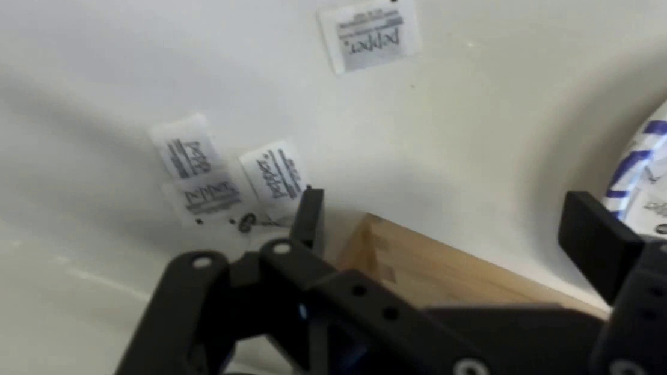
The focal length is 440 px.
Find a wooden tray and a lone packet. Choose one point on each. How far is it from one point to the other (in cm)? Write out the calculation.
Wooden tray: pixel (446, 264), depth ~ 22.1 cm
Lone packet: pixel (371, 32), depth ~ 18.3 cm
Gap in the image plane ~ 11.3 cm
Depth gap = 22.1 - 18.3 = 3.8 cm
Distance = sqrt(gap in the image plane**2 + depth gap**2) = sqrt(11.3**2 + 3.8**2) = 11.9 cm
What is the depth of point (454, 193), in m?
0.225
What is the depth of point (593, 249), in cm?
13.8
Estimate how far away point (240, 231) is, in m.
0.222
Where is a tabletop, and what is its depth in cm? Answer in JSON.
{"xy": [500, 92], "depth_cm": 20.1}
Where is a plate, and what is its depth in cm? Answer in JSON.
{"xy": [647, 143], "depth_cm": 17.9}
